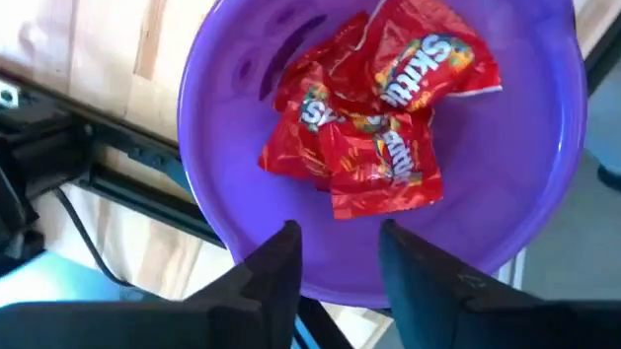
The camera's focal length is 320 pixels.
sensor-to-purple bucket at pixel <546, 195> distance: 134 millimeters
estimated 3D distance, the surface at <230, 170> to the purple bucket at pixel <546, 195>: 150 millimeters
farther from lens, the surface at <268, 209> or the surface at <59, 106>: The surface at <59, 106>
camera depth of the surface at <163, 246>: 341 millimeters
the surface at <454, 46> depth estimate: 146 millimeters
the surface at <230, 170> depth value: 174 millimeters
